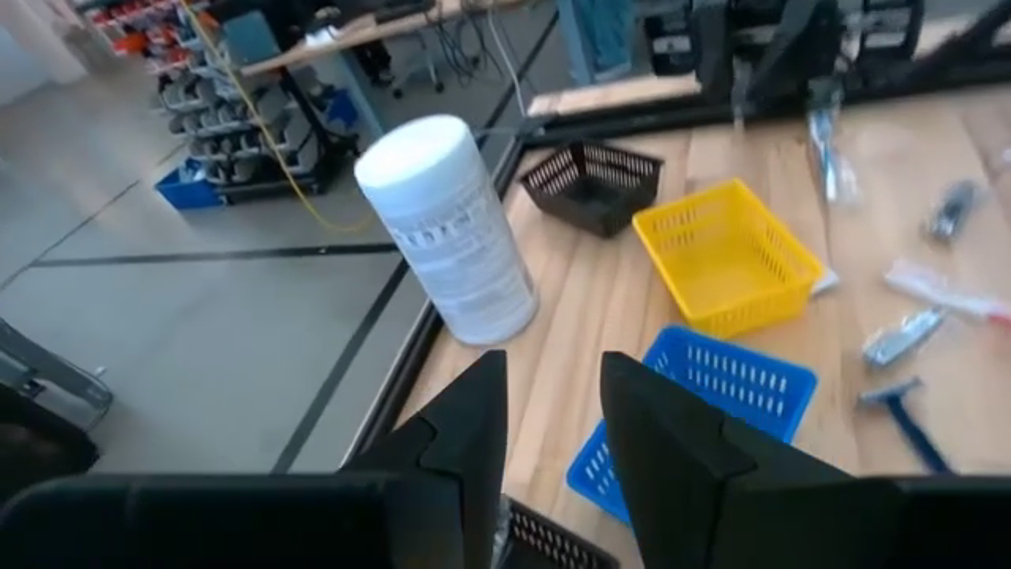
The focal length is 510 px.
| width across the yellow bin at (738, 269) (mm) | 116 |
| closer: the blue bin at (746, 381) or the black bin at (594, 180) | blue bin |
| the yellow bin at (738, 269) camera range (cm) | 50 |
